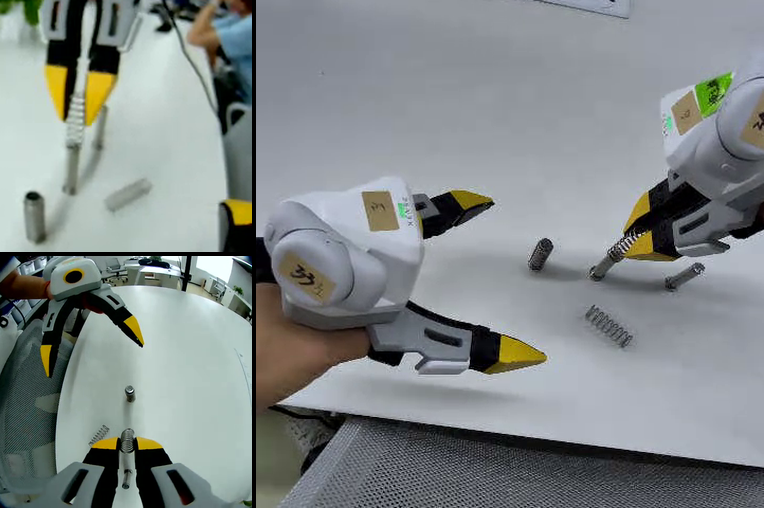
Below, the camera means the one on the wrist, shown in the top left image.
point-to-point distance pixel column 121, row 17–the pin located at column 70, row 162:
13.6 cm
distance between pixel column 30, row 198 and pixel column 62, row 113:
7.7 cm
the pin located at column 70, row 162 depth value:
23.1 cm
camera-to-pixel column 159, row 121 distance:
41.2 cm
farther target (pixel column 231, row 175, pixel column 42, row 241):
pixel column 231, row 175
spatial distance pixel column 10, row 233 to pixel column 42, row 241:
3.0 cm
straight-line distance pixel column 159, row 121 to pixel column 231, row 175:
14.5 cm
